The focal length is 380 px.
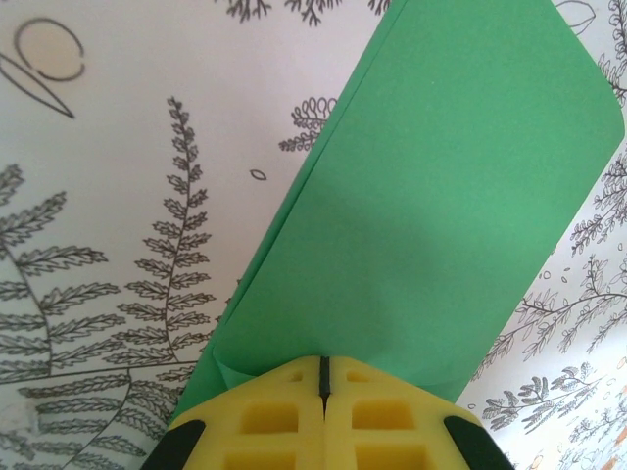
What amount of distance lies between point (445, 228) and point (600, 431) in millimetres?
240

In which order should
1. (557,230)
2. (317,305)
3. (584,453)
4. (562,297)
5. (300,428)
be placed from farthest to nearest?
(584,453) → (562,297) → (557,230) → (317,305) → (300,428)

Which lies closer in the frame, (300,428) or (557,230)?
(300,428)

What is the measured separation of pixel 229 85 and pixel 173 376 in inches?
2.19

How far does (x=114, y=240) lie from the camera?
61 mm

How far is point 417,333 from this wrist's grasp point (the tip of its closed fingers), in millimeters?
31

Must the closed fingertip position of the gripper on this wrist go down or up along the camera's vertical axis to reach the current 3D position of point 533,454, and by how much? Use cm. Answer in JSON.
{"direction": "down", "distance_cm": 7.9}

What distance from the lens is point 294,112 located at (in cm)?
6.8

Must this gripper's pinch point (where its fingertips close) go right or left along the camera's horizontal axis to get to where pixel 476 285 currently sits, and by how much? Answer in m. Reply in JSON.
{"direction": "right", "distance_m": 0.046}

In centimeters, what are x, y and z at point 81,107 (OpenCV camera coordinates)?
(-3.3, -1.8, 5.3)

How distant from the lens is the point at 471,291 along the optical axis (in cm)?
11.2

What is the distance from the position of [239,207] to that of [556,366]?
0.169 m

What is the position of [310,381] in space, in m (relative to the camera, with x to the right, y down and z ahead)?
(-0.001, 0.030, 0.077)

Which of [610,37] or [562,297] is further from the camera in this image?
[562,297]

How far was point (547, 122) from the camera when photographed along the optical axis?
103 millimetres

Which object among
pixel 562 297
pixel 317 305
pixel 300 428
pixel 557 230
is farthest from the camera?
pixel 562 297

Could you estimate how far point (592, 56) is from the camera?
0.103 metres

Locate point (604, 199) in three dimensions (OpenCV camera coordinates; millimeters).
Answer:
(103, -13, 135)

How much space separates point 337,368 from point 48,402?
0.054 m

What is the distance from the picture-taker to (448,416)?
6.3 centimetres

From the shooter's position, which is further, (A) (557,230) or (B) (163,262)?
(A) (557,230)

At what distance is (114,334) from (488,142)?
0.302ft

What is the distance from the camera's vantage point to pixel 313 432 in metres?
0.060

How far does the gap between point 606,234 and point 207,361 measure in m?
0.154

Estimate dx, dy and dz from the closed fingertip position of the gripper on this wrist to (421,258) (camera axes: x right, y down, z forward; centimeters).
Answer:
(2.5, -2.9, 0.3)

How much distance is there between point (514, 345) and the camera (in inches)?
5.55

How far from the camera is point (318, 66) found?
0.220 ft
